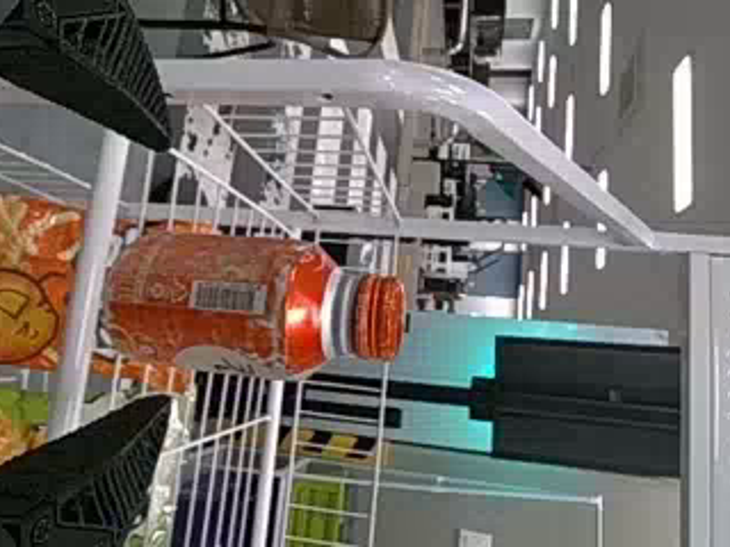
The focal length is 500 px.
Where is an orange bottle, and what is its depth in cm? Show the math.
Position in the image: (226, 304)
Edges: (105, 296), (403, 317)
Size in the image = √((403 − 105)² + (317 − 296)²) = 299 px
Actual size ≈ 13.0 cm
Depth = focal length × actual size ÷ size in the image = 500 × 13.0 ÷ 299 = 21.7 cm
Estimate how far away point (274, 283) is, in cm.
20.1
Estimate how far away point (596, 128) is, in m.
6.715
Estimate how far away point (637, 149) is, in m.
5.035
